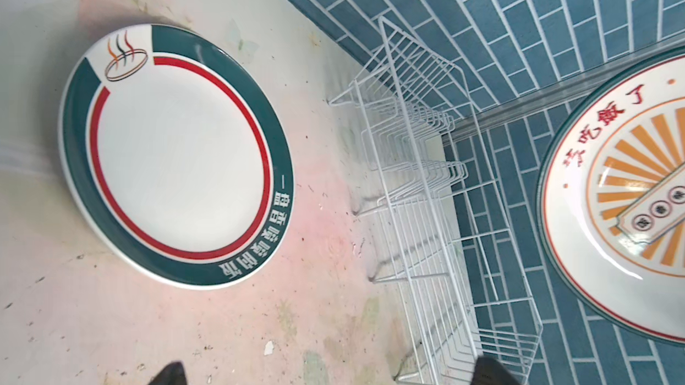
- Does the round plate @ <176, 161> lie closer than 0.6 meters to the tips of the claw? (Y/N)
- Y.
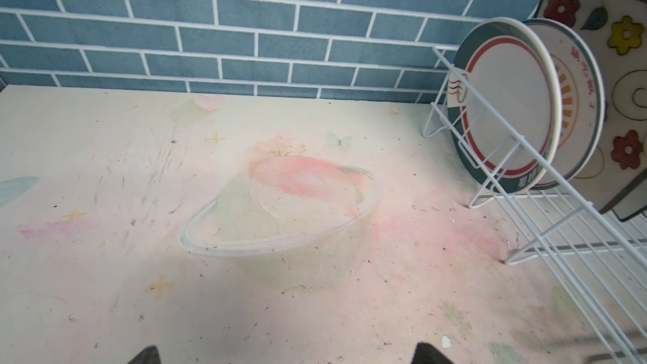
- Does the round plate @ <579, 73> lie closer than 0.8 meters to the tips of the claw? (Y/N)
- Y.
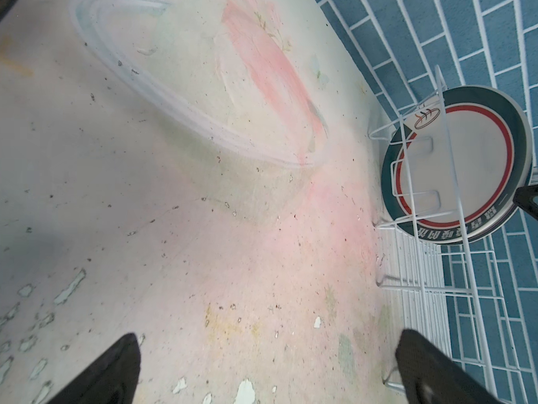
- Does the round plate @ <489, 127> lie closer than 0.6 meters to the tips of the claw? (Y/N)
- Y.
